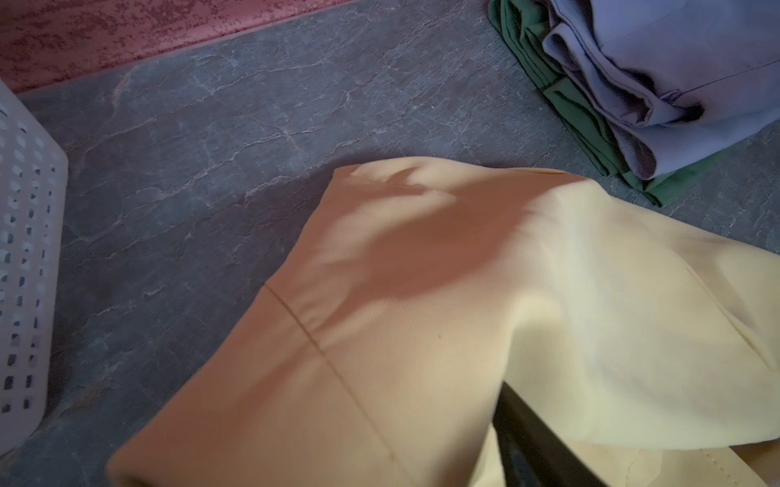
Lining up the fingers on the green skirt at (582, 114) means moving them 18 cm right and 7 cm up.
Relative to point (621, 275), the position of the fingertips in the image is lower.
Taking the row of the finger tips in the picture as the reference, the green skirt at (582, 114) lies above it.
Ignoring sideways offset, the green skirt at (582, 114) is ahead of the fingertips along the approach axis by 22 cm.
